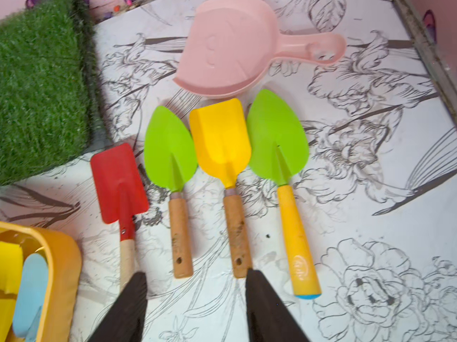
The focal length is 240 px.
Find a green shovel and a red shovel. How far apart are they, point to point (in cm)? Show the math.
Green shovel: at (170, 161), depth ≈ 31.2 cm
Red shovel: at (123, 201), depth ≈ 31.0 cm
Difference in the image plane ≈ 7.8 cm
Depth difference = 31.2 − 31.0 = 0.2 cm
Total distance = √(difference in the image plane² + depth difference²) = √(7.8² + 0.2²) = 7.8 cm
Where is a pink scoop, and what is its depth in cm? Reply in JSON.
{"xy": [236, 41], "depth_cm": 33.2}
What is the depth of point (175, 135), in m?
0.313
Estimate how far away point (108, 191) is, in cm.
31.7
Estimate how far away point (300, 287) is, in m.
0.222
